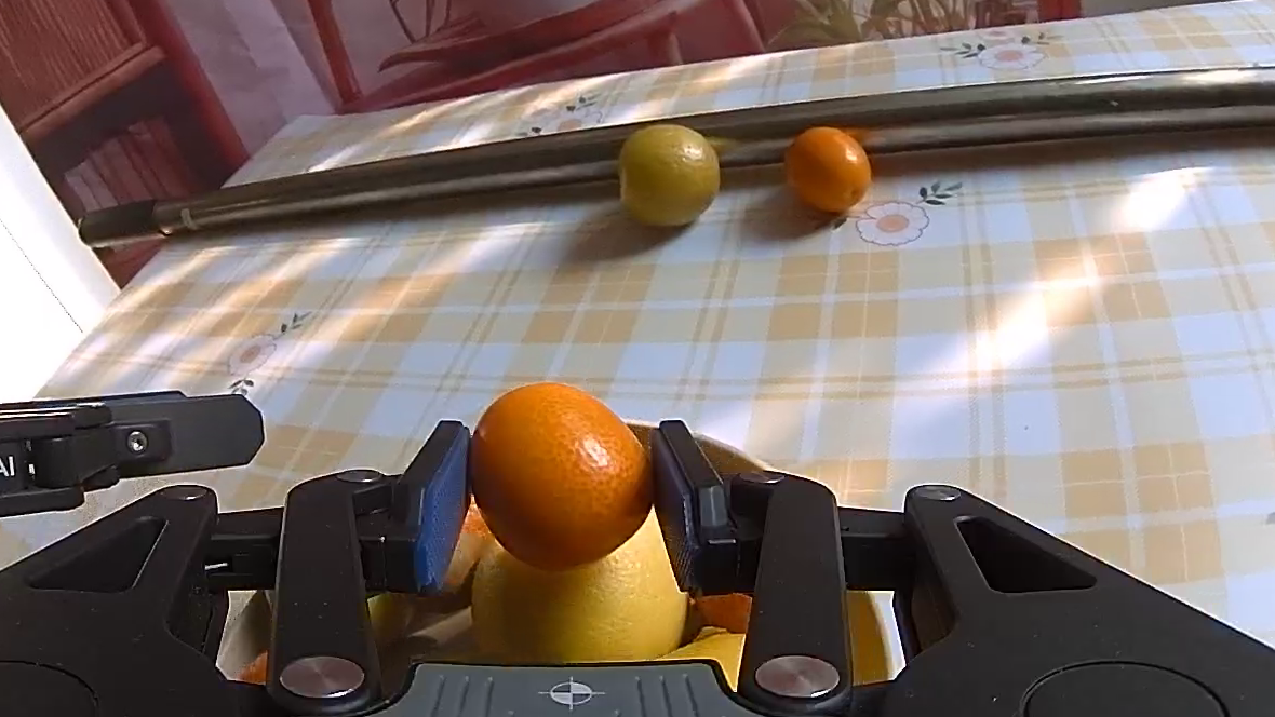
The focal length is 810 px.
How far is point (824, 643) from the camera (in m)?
0.06
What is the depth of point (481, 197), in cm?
46.3
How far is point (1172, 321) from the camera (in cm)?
22.6
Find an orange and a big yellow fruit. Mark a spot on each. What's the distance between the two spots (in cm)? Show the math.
Orange: pixel (559, 469), depth ≈ 12.5 cm
Big yellow fruit: pixel (667, 166), depth ≈ 35.2 cm
Gap across the image ≈ 8.5 cm
Depth gap = 35.2 − 12.5 = 22.7 cm
Distance = √(gap across the image² + depth gap²) = √(8.5² + 22.7²) = 24.2 cm
